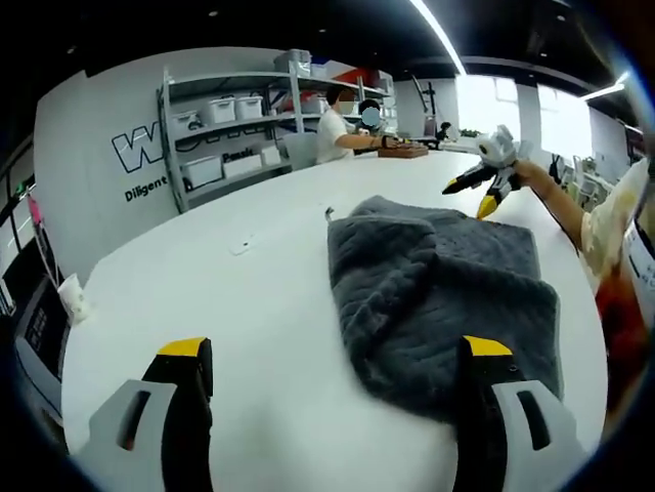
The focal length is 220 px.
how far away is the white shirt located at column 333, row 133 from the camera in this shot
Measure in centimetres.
The depth is 138.1 centimetres.
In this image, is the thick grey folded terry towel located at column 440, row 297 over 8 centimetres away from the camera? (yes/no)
Yes
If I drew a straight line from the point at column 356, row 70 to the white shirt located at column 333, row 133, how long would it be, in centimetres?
roughly 396.2 centimetres
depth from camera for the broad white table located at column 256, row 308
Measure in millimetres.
Somewhere near 231 millimetres.
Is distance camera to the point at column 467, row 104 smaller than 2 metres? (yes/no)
No
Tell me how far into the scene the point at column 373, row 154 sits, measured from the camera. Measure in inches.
Looks like 59.0 inches.
